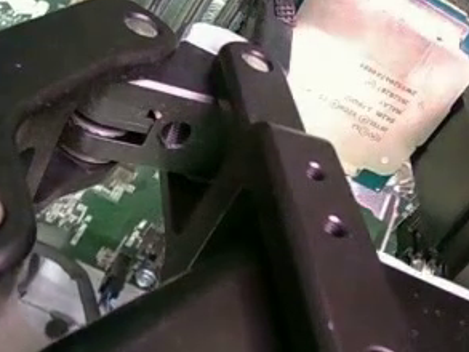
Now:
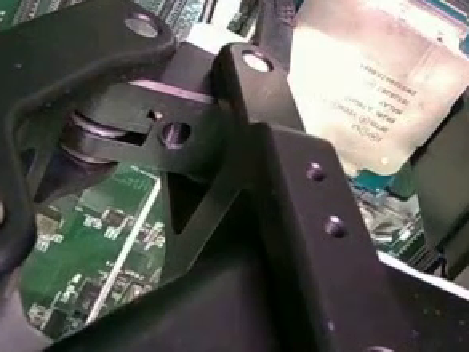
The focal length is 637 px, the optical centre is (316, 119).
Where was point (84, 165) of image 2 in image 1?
on the gripper
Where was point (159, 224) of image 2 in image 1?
hidden
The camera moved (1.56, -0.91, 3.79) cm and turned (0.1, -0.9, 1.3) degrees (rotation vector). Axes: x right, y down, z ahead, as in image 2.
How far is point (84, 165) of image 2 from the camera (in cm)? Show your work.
Match in image 1: it moves with the camera, so can't triangulate
Estimated depth: about 10.5 cm
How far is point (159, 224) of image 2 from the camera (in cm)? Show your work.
Match in image 1: hidden, so can't triangulate
Estimated depth: about 18.7 cm
